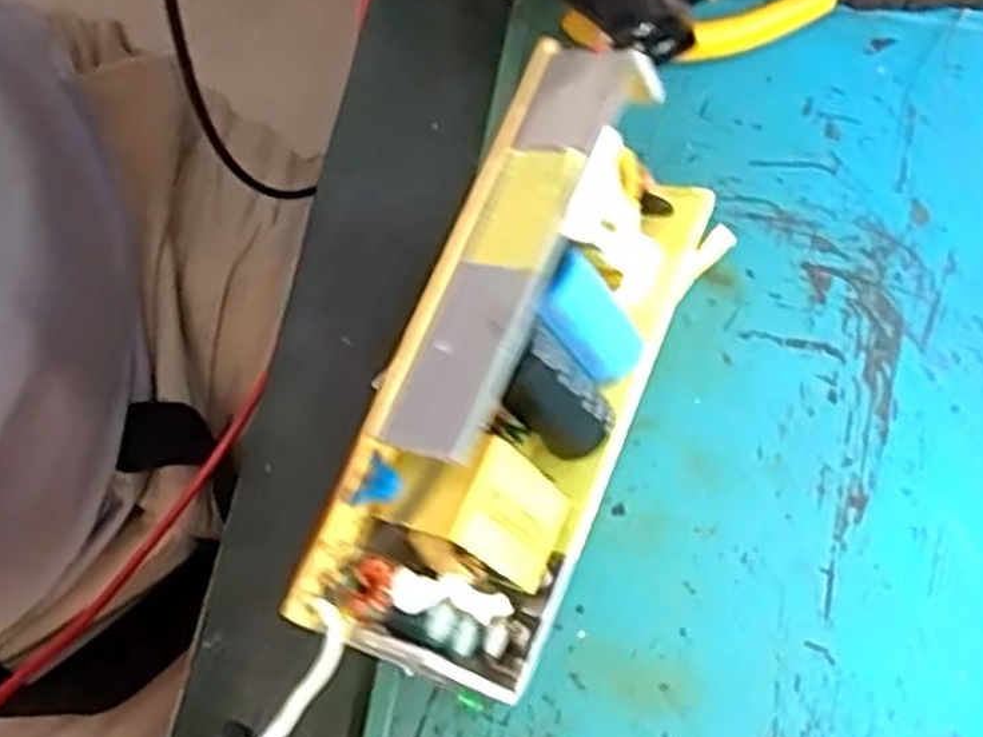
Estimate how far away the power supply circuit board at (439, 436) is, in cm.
21.2
